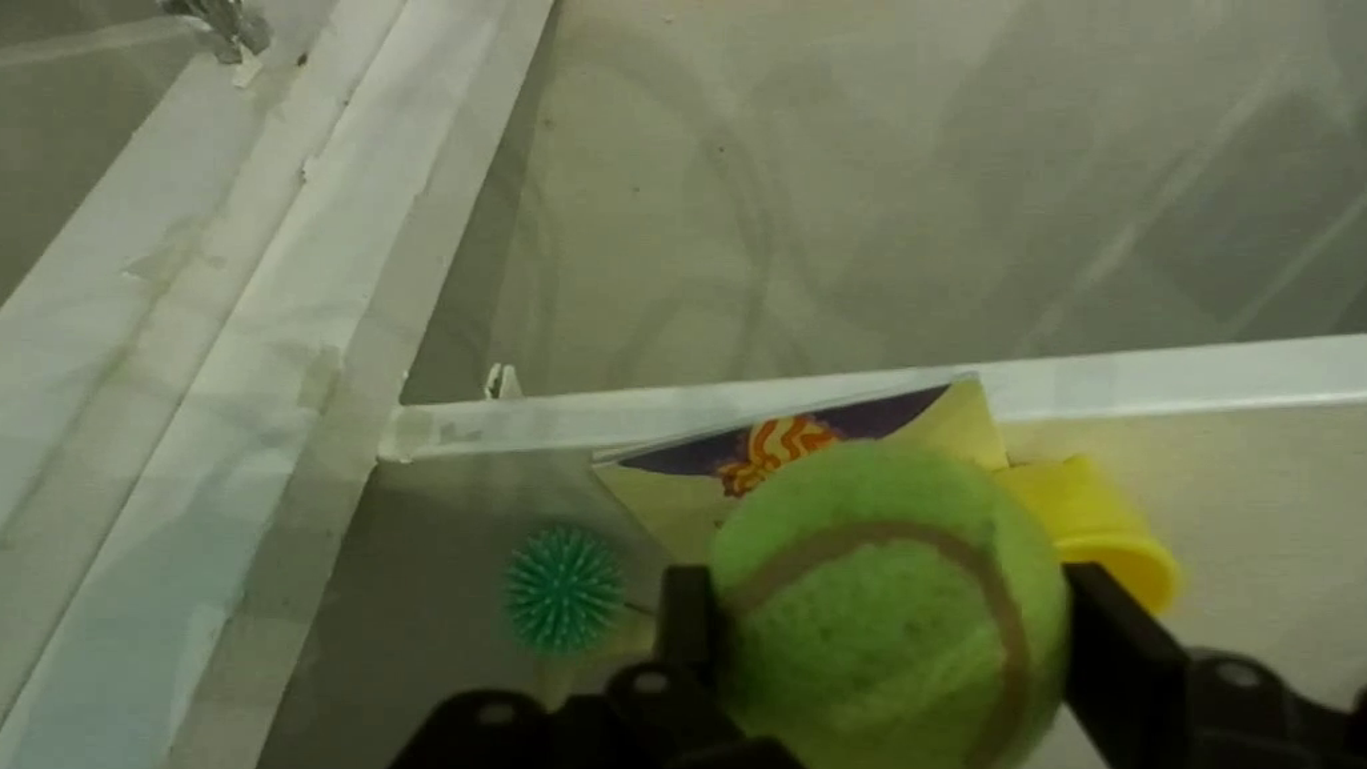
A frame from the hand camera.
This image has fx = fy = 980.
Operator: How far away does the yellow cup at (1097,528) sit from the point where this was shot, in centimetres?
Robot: The depth is 21.7 centimetres.
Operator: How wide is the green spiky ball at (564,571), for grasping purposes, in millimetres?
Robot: Somewhere near 34 millimetres.
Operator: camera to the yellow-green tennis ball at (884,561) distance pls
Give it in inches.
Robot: Maybe 6.0 inches.
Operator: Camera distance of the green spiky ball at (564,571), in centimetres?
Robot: Depth: 28.6 centimetres.
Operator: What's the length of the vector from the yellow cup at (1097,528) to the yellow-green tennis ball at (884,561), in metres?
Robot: Roughly 0.087 metres.
